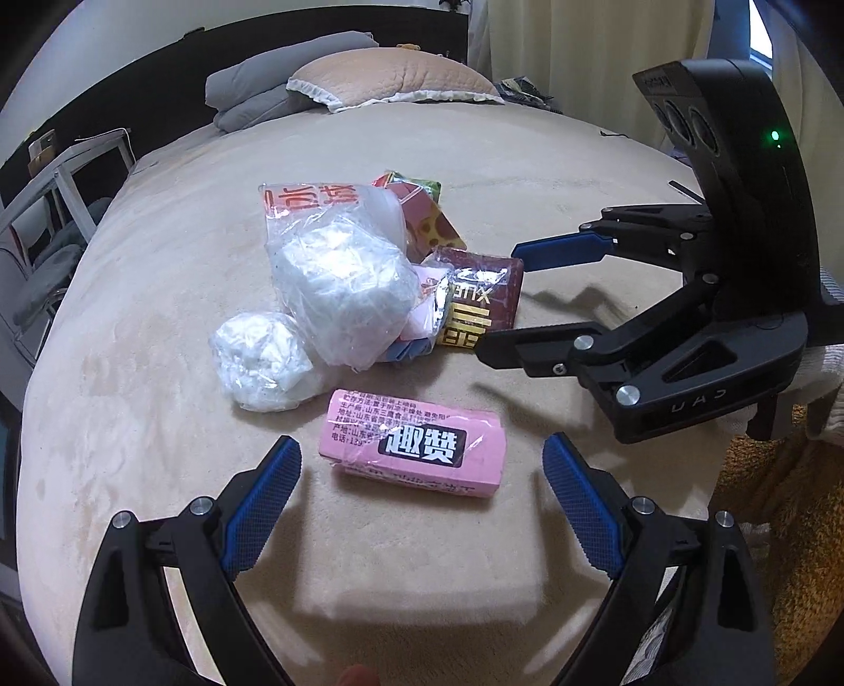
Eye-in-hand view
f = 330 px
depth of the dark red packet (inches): 6.5
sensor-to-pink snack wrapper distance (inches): 4.1
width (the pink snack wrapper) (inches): 1.2
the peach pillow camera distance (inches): 26.4
